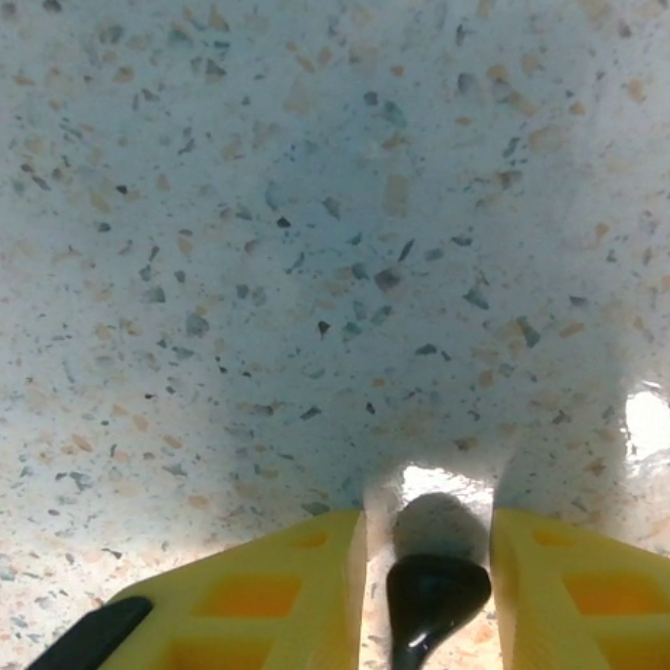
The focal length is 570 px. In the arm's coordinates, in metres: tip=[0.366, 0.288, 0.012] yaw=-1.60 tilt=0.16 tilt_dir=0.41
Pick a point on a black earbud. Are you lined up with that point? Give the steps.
Black earbud: at (436, 600)
Where the gripper would land: (429, 538)
Error right in the picture ≈ 0.002 m
Error up in the picture ≈ -0.004 m
Picture right, in the arm's axes = (cos(yaw), sin(yaw)) = (cos(-1.60), sin(-1.60)) = (-0.029, -1.000)
Picture up, in the arm's axes = (-sin(yaw), cos(yaw)) = (1.000, -0.029)
Move = error right × picture right + error up × picture up = 0.002 × (-0.029, -1.000) + (-0.004) × (1.000, -0.029) = (-0.004, -0.002) m
New position = tip + move = (0.366, 0.288) + (-0.004, -0.002) = (0.362, 0.286) m
Length of the move = √((-0.004)² + (-0.002)²) = 0.004 m
Lined up (within 0.02 m)? 0.004 < 0.02, so yes
